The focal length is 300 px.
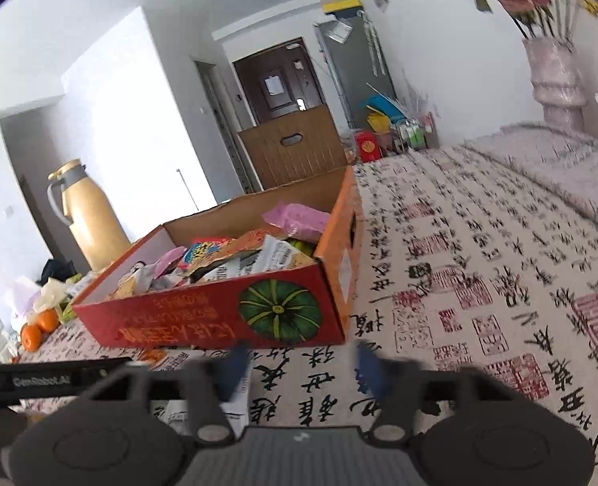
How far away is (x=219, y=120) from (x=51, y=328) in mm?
3508

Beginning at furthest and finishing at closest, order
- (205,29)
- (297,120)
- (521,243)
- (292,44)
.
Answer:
1. (292,44)
2. (205,29)
3. (297,120)
4. (521,243)

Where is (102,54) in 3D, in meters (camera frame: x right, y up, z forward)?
(-2.066, 2.072, 2.188)

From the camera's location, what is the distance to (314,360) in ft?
0.64

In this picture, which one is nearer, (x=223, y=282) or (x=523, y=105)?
(x=223, y=282)

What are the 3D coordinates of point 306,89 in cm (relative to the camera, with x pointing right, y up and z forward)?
(10.2, 242.3, 426.7)

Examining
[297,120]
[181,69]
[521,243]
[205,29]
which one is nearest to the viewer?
[521,243]

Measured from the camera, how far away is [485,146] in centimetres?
48.6

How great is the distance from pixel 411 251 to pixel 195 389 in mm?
249

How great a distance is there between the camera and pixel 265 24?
3.72 m

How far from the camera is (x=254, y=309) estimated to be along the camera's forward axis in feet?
0.65

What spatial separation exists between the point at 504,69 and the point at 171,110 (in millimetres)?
2679

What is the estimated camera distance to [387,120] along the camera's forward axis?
2.38m

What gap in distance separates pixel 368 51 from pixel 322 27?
51.1 cm

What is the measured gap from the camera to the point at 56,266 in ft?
6.36

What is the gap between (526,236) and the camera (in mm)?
227

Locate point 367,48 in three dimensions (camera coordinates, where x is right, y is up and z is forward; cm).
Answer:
(65.5, 194.1, 244.4)

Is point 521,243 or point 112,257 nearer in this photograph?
point 521,243

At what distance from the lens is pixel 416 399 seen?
0.211ft

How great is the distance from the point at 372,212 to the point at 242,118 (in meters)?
4.27

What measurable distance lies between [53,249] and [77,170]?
4.05 meters

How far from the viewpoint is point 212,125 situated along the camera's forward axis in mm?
3183

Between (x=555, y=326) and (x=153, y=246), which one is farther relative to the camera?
(x=153, y=246)
